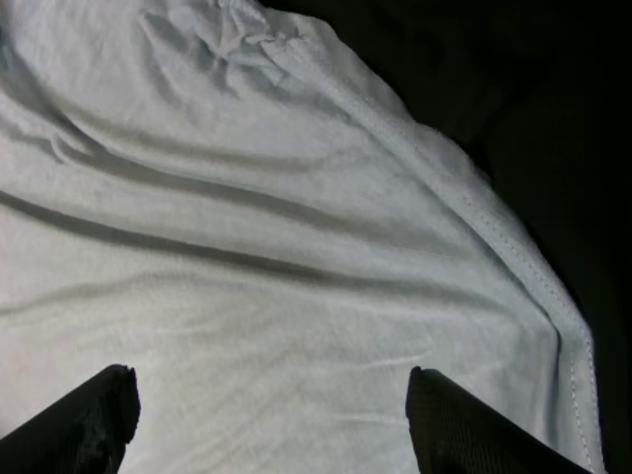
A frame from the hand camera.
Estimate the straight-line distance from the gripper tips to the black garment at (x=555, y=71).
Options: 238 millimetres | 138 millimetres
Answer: 138 millimetres
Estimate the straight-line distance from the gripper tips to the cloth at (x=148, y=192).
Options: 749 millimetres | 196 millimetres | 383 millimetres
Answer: 196 millimetres
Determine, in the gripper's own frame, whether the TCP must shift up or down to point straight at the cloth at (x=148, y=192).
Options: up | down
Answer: down
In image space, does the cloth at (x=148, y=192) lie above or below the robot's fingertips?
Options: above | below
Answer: above
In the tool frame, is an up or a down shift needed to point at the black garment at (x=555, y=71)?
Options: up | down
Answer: up
